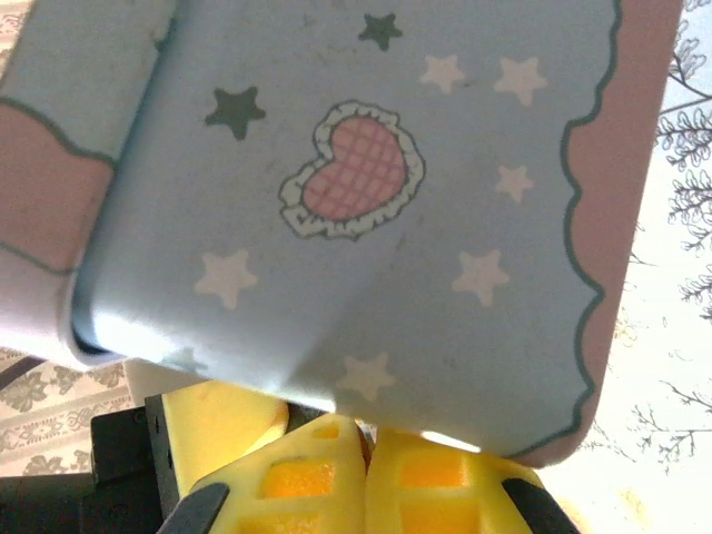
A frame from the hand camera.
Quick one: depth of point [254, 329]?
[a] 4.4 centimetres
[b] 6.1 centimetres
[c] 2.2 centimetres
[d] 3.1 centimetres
b
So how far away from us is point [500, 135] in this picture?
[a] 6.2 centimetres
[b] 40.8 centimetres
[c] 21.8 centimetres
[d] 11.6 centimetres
a
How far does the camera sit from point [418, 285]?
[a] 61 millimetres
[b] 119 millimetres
a
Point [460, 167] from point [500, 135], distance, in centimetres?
0.8 centimetres
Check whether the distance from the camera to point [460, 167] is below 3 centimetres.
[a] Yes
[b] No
b
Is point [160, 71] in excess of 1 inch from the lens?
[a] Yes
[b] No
a
